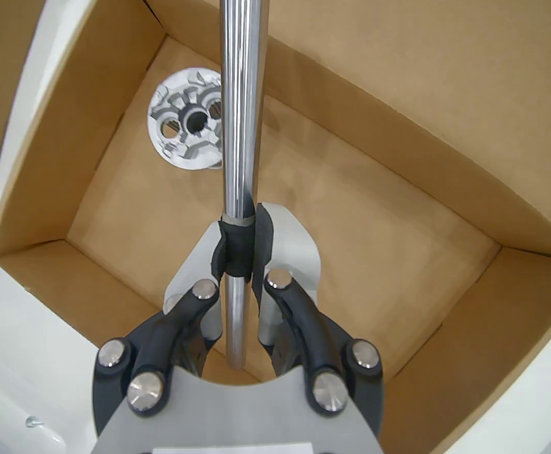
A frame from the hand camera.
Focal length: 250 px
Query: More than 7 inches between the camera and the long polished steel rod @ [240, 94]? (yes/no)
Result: no
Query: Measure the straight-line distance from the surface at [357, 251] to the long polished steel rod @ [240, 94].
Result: 6 inches
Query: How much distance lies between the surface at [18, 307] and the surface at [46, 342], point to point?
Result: 2 inches
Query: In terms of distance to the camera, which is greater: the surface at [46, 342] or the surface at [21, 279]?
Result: the surface at [46, 342]
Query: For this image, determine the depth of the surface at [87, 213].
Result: 8 inches
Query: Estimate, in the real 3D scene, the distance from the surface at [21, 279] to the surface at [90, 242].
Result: 2 inches
